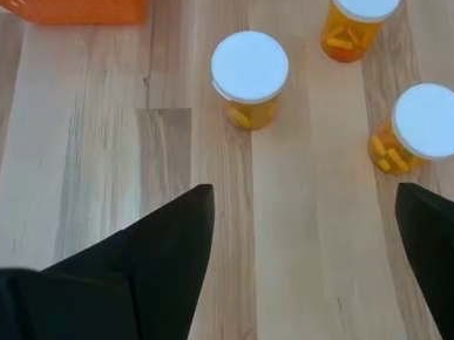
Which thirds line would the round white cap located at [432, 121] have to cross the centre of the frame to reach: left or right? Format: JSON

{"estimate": "left"}

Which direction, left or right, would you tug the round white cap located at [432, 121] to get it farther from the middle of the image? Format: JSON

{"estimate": "right"}

